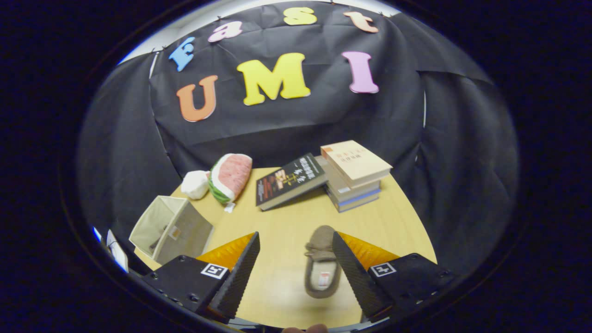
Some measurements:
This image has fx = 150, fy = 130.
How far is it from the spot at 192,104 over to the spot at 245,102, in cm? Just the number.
39.1

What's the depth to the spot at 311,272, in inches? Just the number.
10.3

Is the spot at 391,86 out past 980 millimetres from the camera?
No.

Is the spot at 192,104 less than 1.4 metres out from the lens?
Yes.

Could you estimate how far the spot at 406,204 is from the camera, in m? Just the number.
0.408

